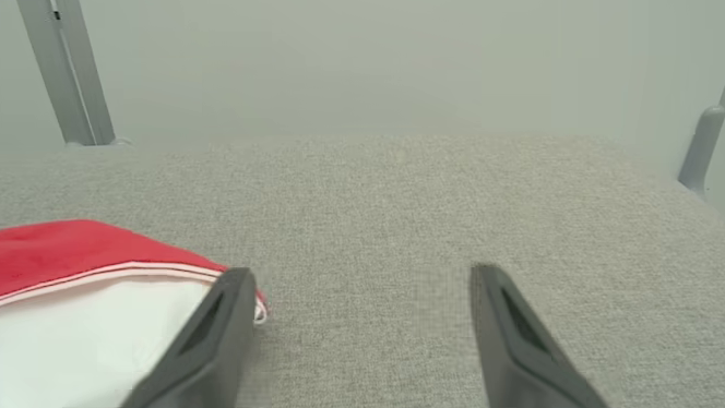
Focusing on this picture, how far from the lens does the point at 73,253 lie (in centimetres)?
23.5

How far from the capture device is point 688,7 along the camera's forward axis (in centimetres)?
82.4

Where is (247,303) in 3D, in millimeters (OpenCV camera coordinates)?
(-22, 19, 100)

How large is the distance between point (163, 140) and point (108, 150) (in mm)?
368

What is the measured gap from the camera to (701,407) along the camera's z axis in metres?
0.232

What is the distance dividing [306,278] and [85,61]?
2.022 ft

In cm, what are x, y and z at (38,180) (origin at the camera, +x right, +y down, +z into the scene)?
(-23.9, -1.7, 38.9)

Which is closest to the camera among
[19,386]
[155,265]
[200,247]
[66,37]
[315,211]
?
[19,386]

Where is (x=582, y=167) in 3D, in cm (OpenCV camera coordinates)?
(17.3, -2.8, 43.4)

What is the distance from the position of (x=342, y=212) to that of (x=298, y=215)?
2.8 cm

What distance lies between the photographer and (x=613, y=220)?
358mm

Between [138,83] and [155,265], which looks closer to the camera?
[155,265]

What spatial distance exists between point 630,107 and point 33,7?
2.907 feet

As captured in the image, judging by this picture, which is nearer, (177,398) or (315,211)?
(177,398)

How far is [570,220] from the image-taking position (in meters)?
0.354

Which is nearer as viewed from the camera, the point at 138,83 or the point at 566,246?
the point at 566,246

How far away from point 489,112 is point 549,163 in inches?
17.21

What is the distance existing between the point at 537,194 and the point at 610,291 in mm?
107

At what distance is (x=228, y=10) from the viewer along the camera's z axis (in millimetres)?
733

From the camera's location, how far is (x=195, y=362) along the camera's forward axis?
8.1 cm

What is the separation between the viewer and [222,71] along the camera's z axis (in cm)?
76.9

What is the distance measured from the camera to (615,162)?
17.78 inches

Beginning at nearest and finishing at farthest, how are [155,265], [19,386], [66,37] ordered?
[19,386]
[155,265]
[66,37]
